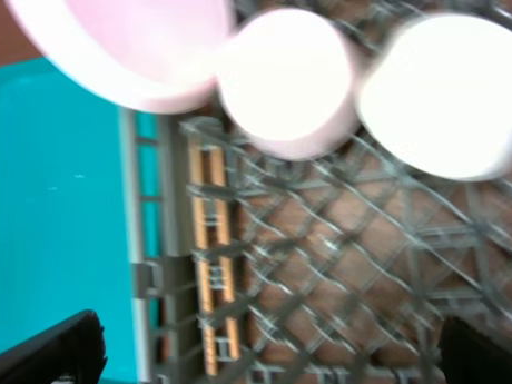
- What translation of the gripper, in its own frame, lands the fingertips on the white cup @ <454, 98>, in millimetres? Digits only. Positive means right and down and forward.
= 107, -37, 147
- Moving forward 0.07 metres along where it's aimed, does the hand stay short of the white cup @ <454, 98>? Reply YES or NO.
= YES
